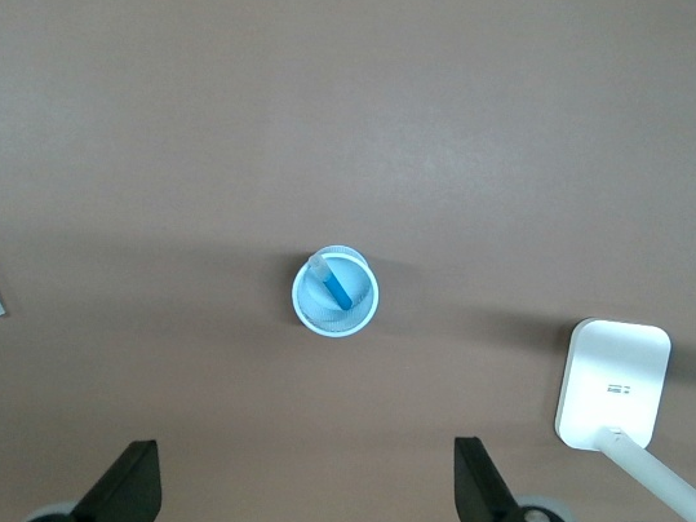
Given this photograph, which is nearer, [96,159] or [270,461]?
[96,159]

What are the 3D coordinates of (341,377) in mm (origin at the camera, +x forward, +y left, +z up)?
(627, 8, -147)

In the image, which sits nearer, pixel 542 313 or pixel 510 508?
pixel 510 508

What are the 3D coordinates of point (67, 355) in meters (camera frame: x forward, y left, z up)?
(0.621, 0.354, -0.120)

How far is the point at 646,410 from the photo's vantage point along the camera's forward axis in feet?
2.018

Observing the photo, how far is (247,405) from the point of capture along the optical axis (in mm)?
631

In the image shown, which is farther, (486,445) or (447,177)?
(486,445)

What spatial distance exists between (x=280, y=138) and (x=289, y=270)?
0.515 ft

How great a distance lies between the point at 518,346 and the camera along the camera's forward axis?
0.624 m

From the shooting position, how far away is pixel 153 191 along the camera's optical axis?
0.595 metres

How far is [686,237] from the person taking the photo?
60.7 centimetres

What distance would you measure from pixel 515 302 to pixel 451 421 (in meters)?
0.172

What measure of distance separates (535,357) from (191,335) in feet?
1.409

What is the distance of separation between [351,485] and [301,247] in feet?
1.040

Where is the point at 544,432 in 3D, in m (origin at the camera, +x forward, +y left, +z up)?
(0.638, -0.251, -0.219)

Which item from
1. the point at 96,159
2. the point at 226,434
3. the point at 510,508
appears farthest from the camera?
the point at 226,434

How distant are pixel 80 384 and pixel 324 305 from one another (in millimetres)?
331

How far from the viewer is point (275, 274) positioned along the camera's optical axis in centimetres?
61.0

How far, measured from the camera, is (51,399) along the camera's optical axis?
2.062ft

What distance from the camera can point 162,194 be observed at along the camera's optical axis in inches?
23.47

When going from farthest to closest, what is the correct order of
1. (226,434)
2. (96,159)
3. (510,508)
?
(226,434), (96,159), (510,508)

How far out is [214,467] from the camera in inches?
25.28

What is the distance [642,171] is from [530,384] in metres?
0.291
